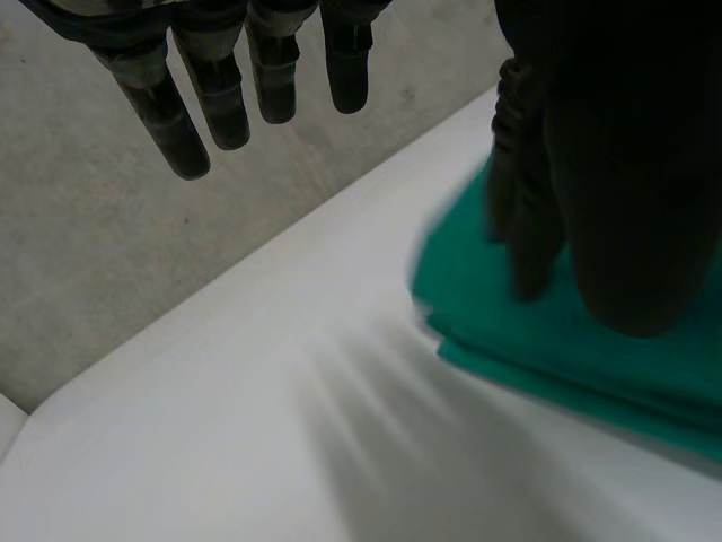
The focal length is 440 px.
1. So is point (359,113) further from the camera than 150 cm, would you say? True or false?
false
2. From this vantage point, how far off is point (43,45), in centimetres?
55.8 cm
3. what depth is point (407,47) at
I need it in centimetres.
73.0 cm
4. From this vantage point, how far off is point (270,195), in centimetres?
70.9 cm
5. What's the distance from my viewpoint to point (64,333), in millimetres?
652 mm
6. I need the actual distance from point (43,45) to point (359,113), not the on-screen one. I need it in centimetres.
43.5 cm
